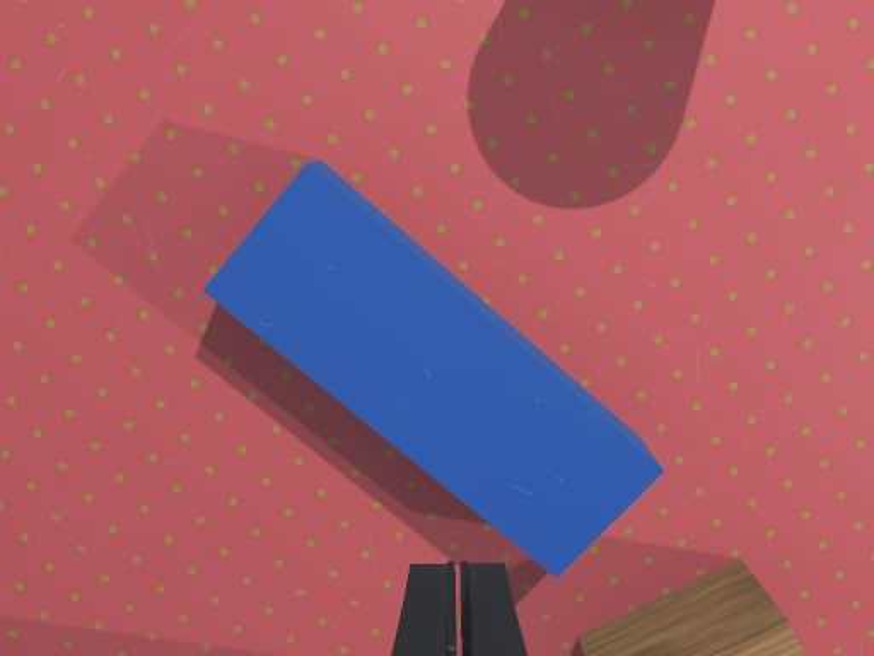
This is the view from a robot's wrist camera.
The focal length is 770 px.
Q: Looking at this frame, should the TCP go left to align with point (398, 354)? Answer yes or no.
A: Yes.
Q: What's the distance between the gripper's fingertips and the block located at (432, 368)?
A: 14.2 centimetres.
Q: Across and up/down, how far is point (390, 161) from where the TCP is pointing?
A: Left 2.3 centimetres / up 6.4 centimetres.
Q: Distance the end effector must still advance to draw even with point (398, 354)?
A: 14.1 centimetres.
Q: Is the target, point (268, 491), left or right of where the fingers are?
A: Left.
